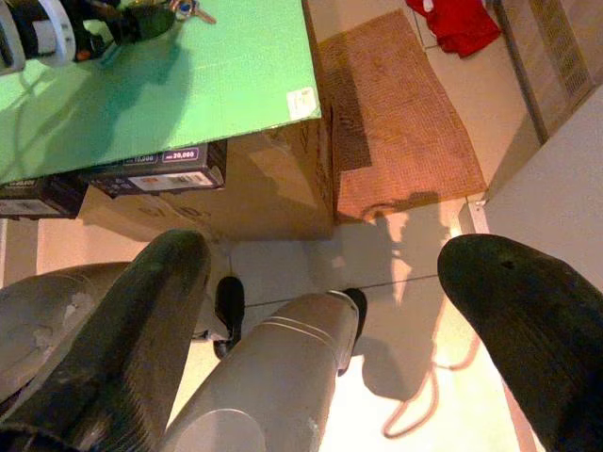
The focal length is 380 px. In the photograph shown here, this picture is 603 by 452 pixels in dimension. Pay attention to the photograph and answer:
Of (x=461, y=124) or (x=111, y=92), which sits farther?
(x=461, y=124)

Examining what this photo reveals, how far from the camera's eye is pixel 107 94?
0.363 m

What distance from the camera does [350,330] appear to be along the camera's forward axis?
15.91 inches

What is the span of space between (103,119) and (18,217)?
0.508 ft

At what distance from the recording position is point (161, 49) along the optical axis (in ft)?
1.203

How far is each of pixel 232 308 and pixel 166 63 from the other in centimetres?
54.0

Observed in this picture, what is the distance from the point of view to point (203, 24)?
0.366 metres

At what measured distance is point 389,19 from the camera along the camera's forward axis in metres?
0.894

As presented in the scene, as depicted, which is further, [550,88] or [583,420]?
[550,88]

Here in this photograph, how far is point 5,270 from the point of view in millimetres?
838

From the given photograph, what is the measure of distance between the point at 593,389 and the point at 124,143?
0.365 metres

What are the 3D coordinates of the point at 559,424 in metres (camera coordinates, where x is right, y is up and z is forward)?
(0.046, -0.036, 0.067)

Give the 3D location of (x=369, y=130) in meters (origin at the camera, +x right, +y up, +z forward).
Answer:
(0.152, 0.206, 0.839)

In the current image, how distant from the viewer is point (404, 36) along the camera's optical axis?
2.874 ft

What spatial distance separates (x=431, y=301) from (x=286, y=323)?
0.516m

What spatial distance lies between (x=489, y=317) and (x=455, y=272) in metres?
0.015

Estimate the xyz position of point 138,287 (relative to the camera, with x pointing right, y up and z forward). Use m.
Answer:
(-0.030, -0.012, 0.070)

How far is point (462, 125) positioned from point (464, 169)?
0.327 ft

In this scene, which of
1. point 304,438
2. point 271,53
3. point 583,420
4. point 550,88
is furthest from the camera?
point 550,88

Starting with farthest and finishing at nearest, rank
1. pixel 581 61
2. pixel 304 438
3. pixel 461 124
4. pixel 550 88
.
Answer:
pixel 461 124 > pixel 550 88 > pixel 581 61 > pixel 304 438

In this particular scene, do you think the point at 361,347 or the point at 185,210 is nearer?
the point at 185,210

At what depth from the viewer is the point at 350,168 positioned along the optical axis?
0.828 meters

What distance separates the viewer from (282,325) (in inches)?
11.48
